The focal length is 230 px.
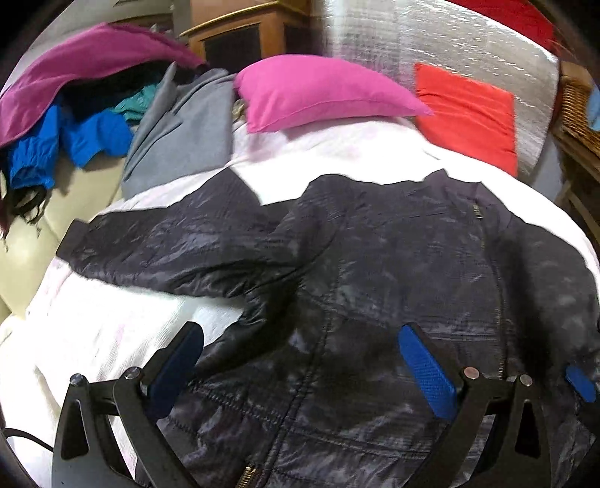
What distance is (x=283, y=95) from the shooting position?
0.323 metres

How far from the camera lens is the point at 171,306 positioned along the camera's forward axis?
20.1 centimetres

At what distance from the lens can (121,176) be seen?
384mm

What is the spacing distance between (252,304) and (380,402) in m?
0.117

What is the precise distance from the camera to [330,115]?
0.385 m

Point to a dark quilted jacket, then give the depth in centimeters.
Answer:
(375, 270), 20.6 centimeters

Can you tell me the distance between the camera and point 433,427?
0.105 metres

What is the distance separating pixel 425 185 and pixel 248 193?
0.830 ft

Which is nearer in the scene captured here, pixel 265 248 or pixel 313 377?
pixel 313 377

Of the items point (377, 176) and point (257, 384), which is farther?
point (377, 176)

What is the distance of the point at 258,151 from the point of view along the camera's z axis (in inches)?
18.53

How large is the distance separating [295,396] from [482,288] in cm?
20.8

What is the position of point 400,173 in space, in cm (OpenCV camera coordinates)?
(19.3, -16.0, 39.2)

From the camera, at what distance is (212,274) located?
0.566ft

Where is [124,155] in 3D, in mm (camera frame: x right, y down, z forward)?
(-408, -235, 380)

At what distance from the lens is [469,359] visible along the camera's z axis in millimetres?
138

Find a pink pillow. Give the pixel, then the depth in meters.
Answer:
(318, 94), 0.327 meters

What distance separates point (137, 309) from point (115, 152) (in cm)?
39.9

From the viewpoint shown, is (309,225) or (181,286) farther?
(309,225)

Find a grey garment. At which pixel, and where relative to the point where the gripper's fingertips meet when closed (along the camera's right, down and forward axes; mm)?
[180,131], offset (-272, -319, 283)

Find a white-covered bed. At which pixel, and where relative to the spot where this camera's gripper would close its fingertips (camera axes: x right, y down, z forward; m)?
[112,330], offset (-0.212, 0.048, 0.055)
